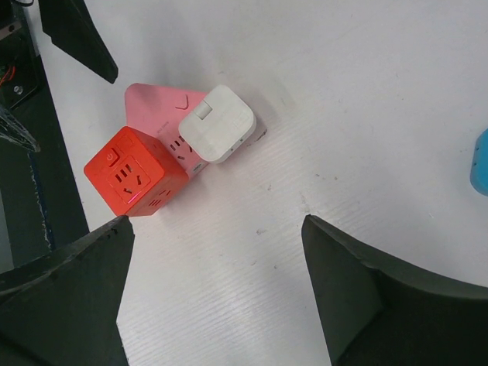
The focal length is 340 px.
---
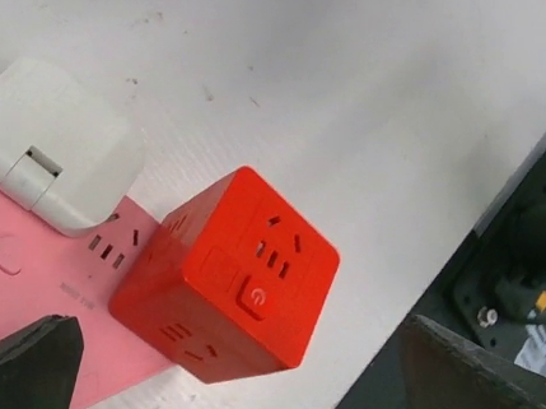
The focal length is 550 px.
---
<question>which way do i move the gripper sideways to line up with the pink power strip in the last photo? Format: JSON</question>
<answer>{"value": "left"}</answer>
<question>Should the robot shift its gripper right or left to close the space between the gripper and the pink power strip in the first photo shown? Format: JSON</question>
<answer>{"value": "left"}</answer>
